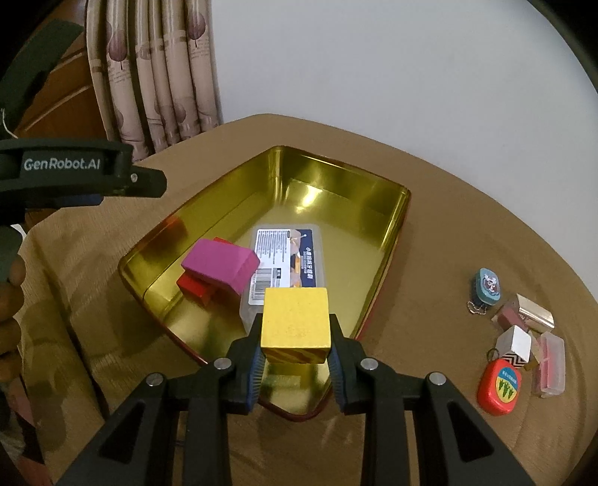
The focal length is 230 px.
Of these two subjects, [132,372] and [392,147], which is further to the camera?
[392,147]

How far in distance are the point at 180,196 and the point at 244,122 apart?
1.228 feet

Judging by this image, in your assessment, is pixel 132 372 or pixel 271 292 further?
pixel 132 372

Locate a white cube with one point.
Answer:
(516, 342)

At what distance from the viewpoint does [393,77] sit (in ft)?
1.010

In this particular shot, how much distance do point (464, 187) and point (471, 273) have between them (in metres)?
0.242

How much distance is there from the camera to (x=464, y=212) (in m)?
0.295

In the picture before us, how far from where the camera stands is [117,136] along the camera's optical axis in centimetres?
51.9

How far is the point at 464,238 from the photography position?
0.254 m

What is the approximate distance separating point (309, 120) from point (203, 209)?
0.443m

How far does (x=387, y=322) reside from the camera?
0.178 metres

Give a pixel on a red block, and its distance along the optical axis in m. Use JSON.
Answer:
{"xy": [194, 286], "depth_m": 0.166}

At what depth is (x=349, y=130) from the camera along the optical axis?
466 millimetres

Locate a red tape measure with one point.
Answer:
(499, 385)

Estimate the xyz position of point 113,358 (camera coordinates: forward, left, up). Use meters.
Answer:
(0.135, 0.158, -0.087)

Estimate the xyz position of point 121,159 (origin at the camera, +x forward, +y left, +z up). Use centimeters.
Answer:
(6.4, 6.8, 3.7)

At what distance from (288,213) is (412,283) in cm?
15.2

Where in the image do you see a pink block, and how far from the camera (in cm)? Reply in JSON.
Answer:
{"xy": [221, 267], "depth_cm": 15.2}

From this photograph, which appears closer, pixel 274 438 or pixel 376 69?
pixel 274 438

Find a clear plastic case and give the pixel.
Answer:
(284, 262)

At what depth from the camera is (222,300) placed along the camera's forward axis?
18.0 cm

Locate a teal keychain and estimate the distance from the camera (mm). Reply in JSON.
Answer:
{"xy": [488, 286], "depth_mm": 168}

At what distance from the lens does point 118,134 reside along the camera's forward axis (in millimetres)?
518
